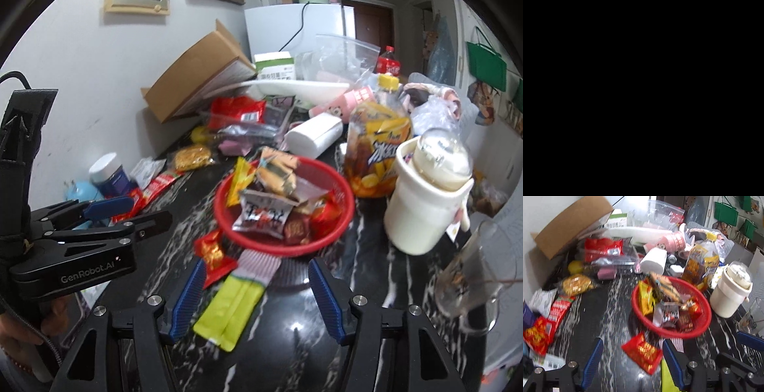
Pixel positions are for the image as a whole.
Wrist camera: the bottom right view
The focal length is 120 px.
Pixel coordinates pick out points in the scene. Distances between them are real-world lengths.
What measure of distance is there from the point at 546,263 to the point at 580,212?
26.6cm

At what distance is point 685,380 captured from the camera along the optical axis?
60mm

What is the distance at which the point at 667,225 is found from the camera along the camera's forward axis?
52.4 cm

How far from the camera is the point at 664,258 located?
433mm

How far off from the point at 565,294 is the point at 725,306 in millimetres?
444

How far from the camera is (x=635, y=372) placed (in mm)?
186

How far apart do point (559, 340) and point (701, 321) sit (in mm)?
315

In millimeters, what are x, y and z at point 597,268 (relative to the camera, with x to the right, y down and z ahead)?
(-145, -83, 362)

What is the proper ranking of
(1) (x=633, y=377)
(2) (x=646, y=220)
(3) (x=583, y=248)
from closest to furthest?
(1) (x=633, y=377) → (3) (x=583, y=248) → (2) (x=646, y=220)

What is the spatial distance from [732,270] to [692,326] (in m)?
0.181

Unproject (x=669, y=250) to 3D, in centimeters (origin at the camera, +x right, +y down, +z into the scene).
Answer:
(11.5, -18.8, 49.6)

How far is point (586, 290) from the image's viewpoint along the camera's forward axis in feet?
1.072

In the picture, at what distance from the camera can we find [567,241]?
261 mm

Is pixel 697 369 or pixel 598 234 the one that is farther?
pixel 598 234

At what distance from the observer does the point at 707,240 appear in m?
0.287

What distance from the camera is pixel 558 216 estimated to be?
212 mm

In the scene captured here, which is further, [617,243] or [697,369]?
[617,243]
